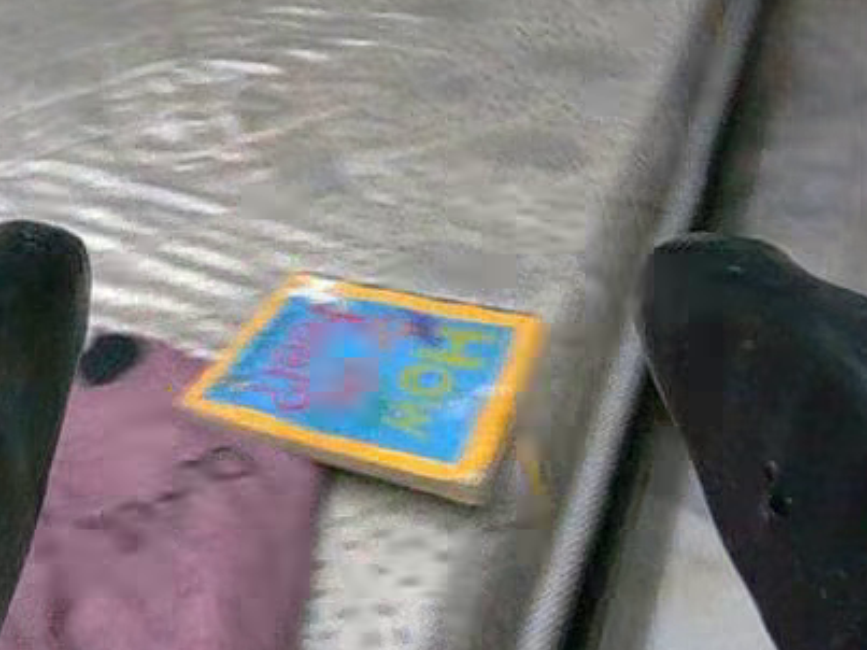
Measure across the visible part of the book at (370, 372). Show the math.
True size ≈ 18.2 cm
Edges: (237, 334), (512, 413)
Size in the image = √((512 − 237)² + (413 − 334)²) = 286 px
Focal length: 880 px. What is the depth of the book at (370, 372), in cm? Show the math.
Depth = focal length × true size / size in the image = 880 × 18.2 / 286 = 56.0 cm
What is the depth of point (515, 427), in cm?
49.9
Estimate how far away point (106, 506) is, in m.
0.477
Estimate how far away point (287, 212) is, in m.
0.697
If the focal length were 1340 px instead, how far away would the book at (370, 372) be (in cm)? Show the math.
Depth = focal length × true size / size in the image = 1340 × 18.2 / 286 = 85.3 cm
